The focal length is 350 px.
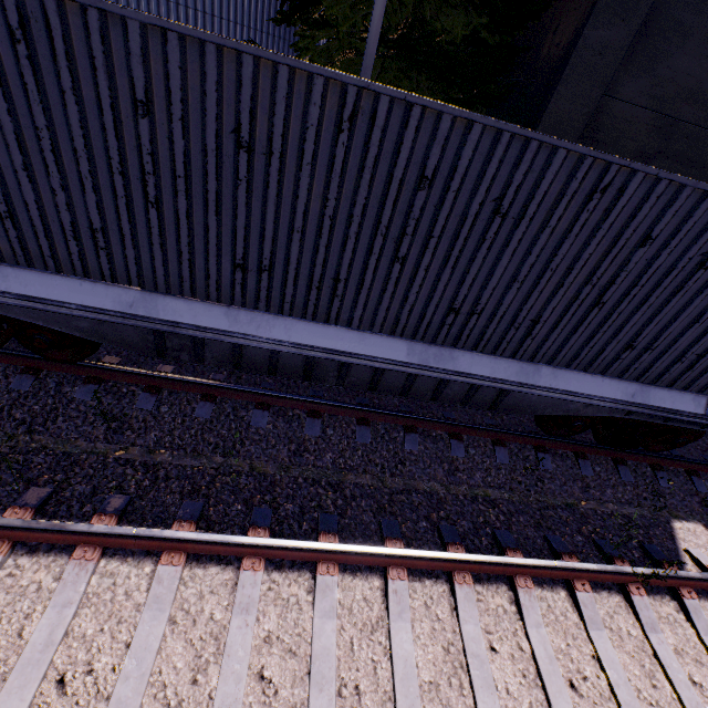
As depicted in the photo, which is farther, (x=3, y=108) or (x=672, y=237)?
(x=672, y=237)

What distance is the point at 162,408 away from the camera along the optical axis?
490 cm

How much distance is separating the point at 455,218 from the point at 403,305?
110 cm

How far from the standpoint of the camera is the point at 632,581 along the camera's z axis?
14.4ft

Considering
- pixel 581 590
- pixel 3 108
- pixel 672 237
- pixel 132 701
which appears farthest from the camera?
pixel 581 590

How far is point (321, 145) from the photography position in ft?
10.4

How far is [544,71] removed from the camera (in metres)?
6.93

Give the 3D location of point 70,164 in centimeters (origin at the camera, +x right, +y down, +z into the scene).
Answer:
(-260, -174, 324)

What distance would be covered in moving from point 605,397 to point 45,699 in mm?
6606

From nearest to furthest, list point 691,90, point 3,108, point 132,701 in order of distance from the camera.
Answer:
point 132,701 → point 3,108 → point 691,90

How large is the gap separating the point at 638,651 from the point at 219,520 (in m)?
4.89

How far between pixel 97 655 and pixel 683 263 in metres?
6.82

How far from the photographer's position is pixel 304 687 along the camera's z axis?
121 inches

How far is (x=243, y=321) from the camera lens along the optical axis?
4.16 metres

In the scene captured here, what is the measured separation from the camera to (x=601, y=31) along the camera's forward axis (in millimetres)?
6078

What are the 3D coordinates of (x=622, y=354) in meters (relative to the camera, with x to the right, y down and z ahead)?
(3.59, 0.01, 4.73)

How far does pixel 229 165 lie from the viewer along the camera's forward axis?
3270mm

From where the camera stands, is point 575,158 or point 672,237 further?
point 672,237

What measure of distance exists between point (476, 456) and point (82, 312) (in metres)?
5.63

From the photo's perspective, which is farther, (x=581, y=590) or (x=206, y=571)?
(x=581, y=590)

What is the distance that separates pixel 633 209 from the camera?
358cm

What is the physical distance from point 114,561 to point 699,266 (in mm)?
6882

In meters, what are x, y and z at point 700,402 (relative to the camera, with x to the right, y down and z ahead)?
(5.10, 0.71, 5.20)
